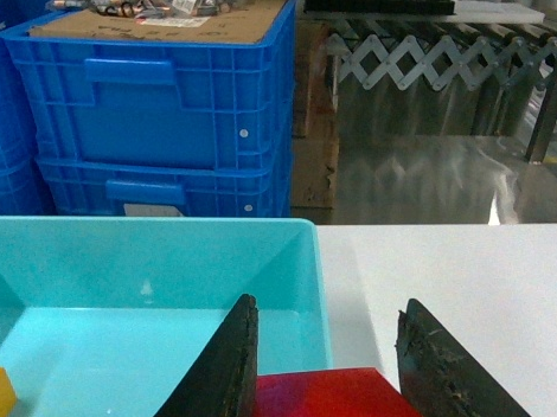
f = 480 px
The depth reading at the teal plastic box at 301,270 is 43cm.
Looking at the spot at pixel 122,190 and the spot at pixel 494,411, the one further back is the spot at pixel 122,190.
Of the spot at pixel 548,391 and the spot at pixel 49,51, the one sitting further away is the spot at pixel 49,51.
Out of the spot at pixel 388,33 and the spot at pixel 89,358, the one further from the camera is the spot at pixel 388,33.
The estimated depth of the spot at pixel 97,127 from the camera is 60cm.
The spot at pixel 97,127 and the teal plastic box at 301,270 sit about 35cm from each other.
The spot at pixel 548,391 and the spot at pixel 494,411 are 40cm apart.
